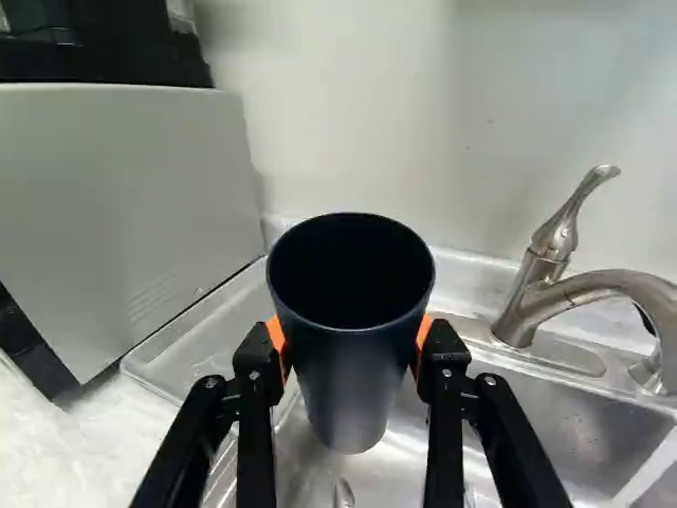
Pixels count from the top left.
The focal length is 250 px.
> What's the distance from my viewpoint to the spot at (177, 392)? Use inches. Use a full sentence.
The depth of the spot at (177, 392) is 12.1in.
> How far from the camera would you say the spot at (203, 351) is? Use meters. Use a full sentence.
The range from the camera to the spot at (203, 351) is 0.361m.
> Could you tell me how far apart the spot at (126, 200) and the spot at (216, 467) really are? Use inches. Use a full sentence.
From the spot at (126, 200) to the spot at (216, 467) it is 11.8in.
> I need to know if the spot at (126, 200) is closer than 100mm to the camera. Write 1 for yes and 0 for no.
0
